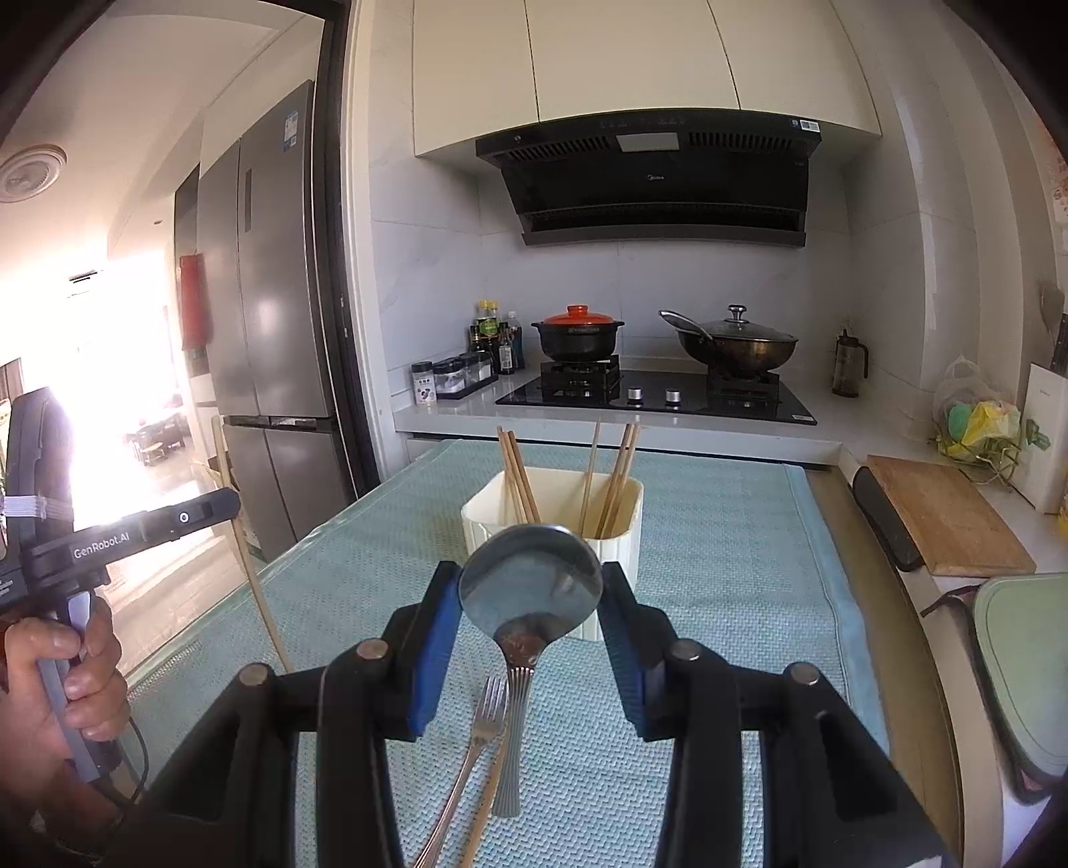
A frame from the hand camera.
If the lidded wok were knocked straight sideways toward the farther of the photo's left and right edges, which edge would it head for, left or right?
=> Left.
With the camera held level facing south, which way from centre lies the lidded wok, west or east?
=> West.
